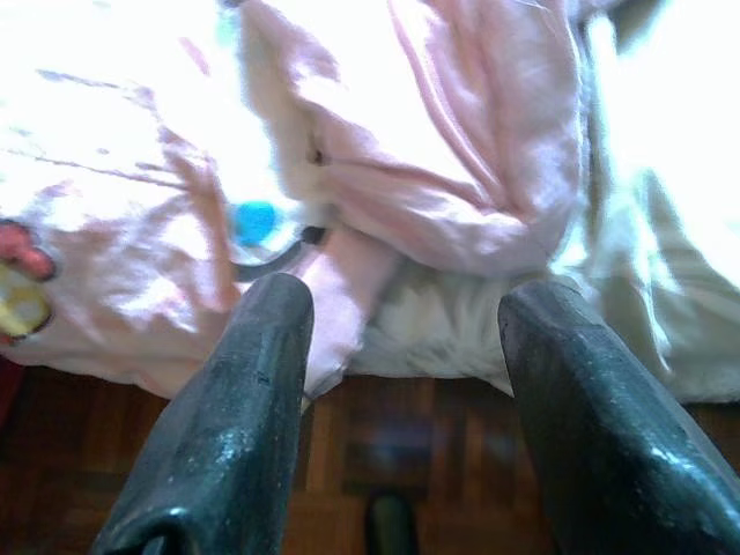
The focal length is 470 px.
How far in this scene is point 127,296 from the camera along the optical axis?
0.29 meters

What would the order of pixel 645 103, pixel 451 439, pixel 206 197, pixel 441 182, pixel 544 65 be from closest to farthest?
pixel 544 65
pixel 441 182
pixel 206 197
pixel 645 103
pixel 451 439

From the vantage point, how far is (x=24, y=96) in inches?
11.80

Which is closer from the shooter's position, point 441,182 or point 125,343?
point 441,182

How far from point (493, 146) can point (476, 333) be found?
12.7 cm

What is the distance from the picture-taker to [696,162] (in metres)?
0.33

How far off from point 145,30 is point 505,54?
0.25 m

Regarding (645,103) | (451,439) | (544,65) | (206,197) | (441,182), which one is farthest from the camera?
(451,439)

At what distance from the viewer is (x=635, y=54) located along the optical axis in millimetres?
337

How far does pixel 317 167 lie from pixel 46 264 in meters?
0.18

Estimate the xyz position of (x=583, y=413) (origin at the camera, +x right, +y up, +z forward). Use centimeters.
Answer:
(3.0, -1.8, 6.5)

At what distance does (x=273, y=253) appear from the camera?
262mm

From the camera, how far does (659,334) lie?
310 millimetres

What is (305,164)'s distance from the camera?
0.26 meters

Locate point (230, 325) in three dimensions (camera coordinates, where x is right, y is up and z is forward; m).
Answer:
(-0.024, -0.007, 0.078)

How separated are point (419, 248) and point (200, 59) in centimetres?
20.6

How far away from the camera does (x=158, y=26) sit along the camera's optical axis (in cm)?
31.7

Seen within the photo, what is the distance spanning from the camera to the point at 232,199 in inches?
10.56

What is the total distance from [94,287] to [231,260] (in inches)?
3.90

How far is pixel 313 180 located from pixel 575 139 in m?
0.14

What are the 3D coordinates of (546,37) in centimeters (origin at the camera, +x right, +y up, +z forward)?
(8.0, 11.2, 21.0)

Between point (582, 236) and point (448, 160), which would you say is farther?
point (582, 236)

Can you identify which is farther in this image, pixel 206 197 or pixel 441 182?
pixel 206 197
